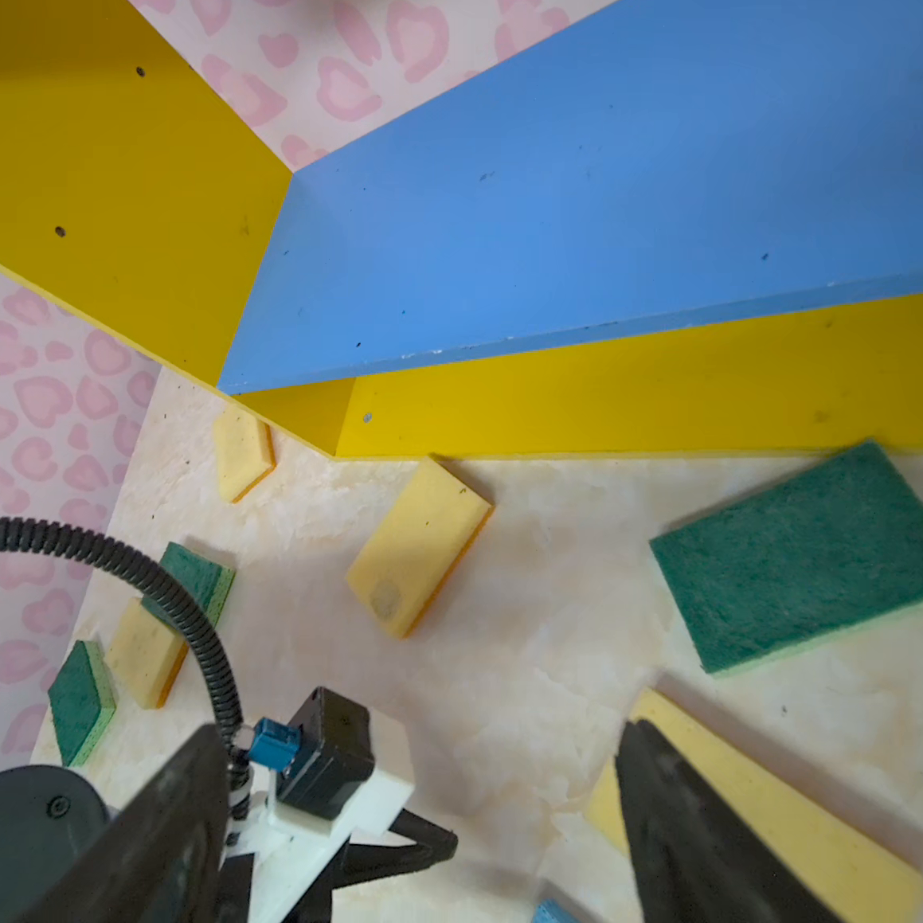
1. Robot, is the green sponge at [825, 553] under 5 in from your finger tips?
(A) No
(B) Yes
(A) No
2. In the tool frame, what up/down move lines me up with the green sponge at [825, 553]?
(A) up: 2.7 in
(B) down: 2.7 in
(B) down: 2.7 in
